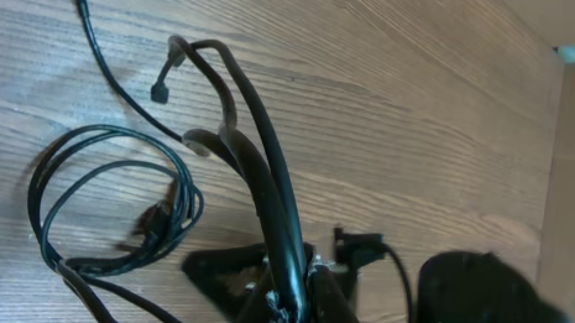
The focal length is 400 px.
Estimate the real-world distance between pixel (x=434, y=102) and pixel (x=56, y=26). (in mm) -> About 487 millimeters.
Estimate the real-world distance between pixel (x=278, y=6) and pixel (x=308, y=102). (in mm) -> About 108 millimeters.
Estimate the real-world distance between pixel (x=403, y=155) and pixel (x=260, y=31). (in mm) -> About 271 millimeters.
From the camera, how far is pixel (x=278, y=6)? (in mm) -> About 420 millimeters.
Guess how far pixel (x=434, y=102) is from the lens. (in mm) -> About 589 millimeters.
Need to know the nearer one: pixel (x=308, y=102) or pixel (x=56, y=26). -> Pixel (x=56, y=26).
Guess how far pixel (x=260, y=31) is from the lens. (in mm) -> About 409 millimeters.
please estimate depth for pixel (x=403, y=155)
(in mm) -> About 555 millimeters.
